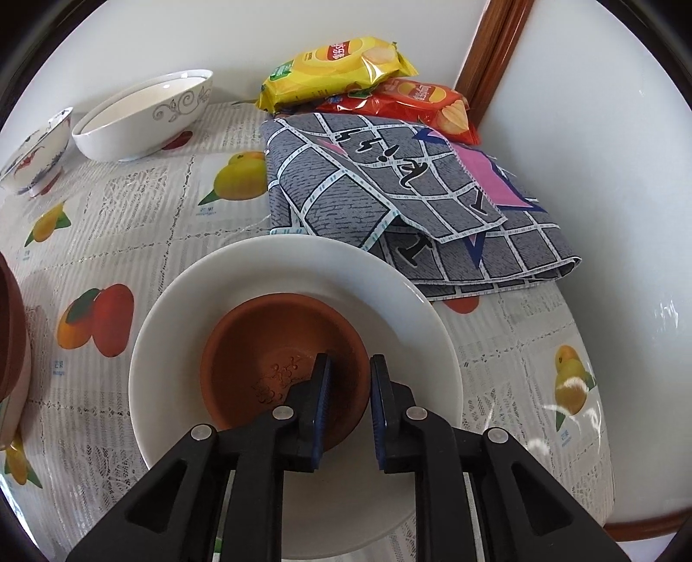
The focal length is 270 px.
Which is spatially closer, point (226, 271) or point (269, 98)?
point (226, 271)

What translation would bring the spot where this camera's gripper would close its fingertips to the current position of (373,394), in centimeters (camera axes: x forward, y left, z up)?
(-3.7, -0.7, 0.0)

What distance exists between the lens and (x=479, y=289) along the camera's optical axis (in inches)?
7.29

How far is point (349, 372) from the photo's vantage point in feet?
0.352

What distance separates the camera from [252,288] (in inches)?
4.32

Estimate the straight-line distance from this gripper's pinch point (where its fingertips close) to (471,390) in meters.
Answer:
0.082

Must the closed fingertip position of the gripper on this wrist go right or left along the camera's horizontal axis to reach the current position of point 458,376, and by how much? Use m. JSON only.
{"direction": "right", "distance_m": 0.039}

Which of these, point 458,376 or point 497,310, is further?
point 497,310

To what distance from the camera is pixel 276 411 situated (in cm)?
7.5

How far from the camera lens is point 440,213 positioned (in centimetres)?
18.2

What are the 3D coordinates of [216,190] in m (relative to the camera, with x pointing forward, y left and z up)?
(0.193, 0.115, 0.088)

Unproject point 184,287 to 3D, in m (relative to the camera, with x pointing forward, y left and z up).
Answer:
(0.090, 0.065, 0.003)

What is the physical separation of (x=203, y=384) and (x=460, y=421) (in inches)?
3.88

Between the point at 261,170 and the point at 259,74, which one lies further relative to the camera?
the point at 259,74

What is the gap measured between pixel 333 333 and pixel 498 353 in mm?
129

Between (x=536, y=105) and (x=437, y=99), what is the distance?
0.207 m

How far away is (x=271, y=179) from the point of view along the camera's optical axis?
0.572 ft

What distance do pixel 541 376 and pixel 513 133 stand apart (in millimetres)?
410

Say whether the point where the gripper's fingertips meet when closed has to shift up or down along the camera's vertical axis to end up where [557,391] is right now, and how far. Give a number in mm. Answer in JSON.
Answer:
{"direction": "down", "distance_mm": 43}

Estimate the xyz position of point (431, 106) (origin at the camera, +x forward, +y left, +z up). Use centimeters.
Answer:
(24.4, -9.3, 22.0)

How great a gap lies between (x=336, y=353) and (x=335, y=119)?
0.204m

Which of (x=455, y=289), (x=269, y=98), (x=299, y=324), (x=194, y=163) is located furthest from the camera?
(x=269, y=98)

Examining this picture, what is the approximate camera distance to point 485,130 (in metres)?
0.395

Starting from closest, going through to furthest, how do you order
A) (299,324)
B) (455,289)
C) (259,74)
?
1. (299,324)
2. (455,289)
3. (259,74)

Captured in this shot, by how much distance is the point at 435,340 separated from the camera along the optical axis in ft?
0.330

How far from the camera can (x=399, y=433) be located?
72 mm

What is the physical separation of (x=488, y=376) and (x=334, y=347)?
0.375 feet
